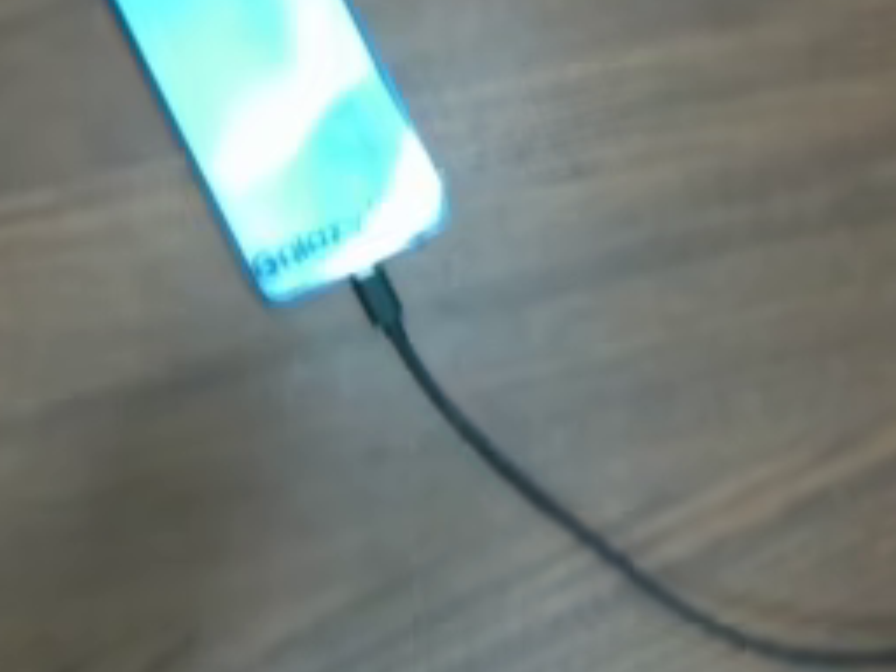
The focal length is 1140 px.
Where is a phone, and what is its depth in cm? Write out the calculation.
Location: (281, 99)
Edge pixels: (169, 107), (350, 17)
Span in pixels = √((350 - 169)² + (107 - 17)²) = 202 px
Actual span ≈ 7.1 cm
Distance = focal length × actual span / span in pixels = 1140 × 7.1 / 202 = 40.1 cm
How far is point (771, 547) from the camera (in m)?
0.430
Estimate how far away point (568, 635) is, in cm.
42.3
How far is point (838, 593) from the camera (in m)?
0.434
